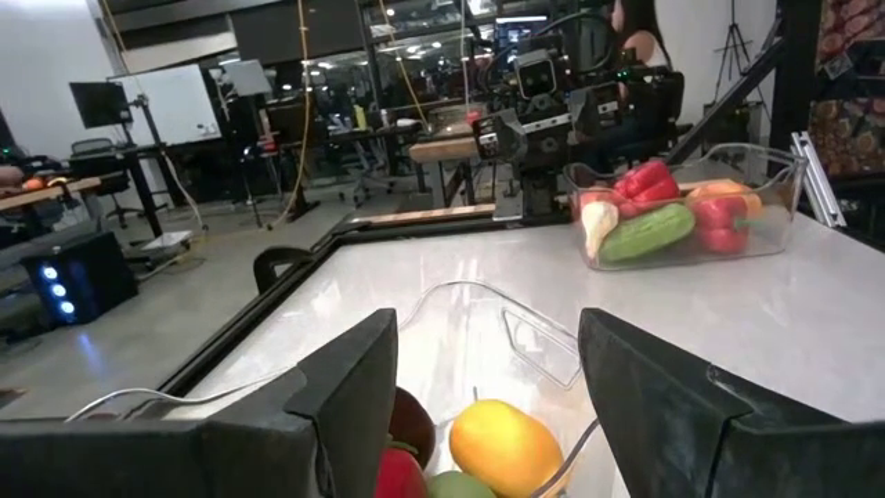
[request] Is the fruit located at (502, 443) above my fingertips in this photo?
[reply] Nope.
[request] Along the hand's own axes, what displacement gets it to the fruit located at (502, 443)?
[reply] Right by 21 millimeters, then down by 131 millimeters, then forward by 103 millimeters.
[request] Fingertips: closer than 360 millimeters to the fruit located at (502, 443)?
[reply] Yep.
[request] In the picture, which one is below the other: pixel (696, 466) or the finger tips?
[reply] Pixel (696, 466).
